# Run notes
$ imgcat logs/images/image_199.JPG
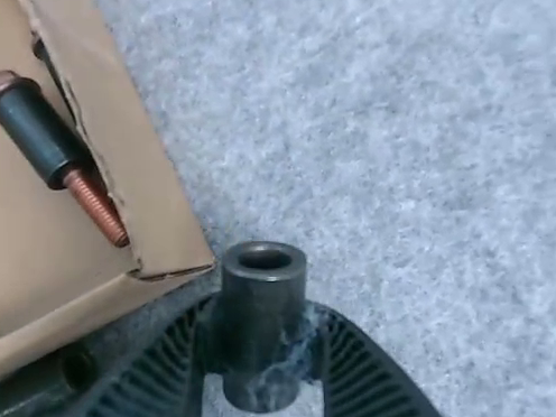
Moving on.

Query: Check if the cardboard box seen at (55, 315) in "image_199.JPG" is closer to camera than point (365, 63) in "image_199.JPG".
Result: yes
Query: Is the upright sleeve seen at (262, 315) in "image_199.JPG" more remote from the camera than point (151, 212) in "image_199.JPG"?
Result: no
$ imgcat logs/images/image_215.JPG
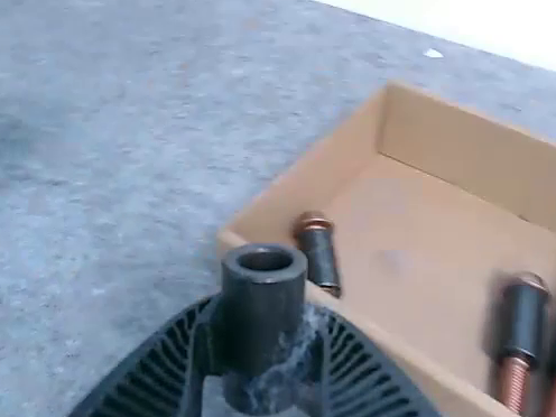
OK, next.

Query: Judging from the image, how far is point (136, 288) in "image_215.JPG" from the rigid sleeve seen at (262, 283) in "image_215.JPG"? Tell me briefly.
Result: The distance is about 16.8 cm.
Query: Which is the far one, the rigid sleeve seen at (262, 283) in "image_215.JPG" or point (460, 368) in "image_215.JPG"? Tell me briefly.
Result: It's point (460, 368) in "image_215.JPG".
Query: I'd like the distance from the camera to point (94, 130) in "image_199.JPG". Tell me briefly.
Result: The camera is 13.5 cm from point (94, 130) in "image_199.JPG".
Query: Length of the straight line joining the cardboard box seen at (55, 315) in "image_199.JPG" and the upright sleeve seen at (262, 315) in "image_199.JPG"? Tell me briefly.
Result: That's roughly 6.2 cm.
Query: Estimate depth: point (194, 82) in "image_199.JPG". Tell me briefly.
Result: Its depth is about 17.9 cm.
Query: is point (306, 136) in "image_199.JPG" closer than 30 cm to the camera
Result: yes
